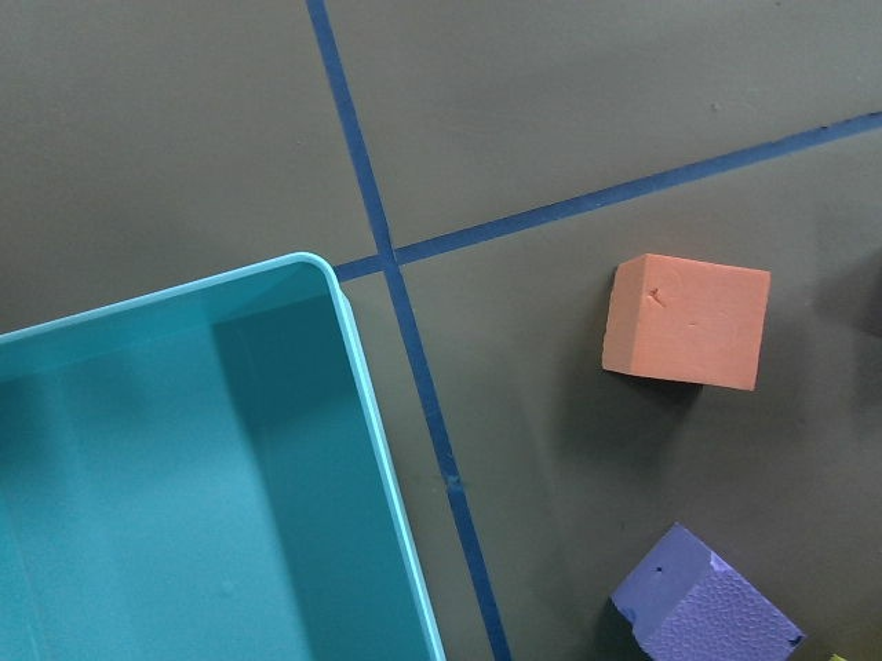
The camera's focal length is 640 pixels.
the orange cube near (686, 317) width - 78 millimeters
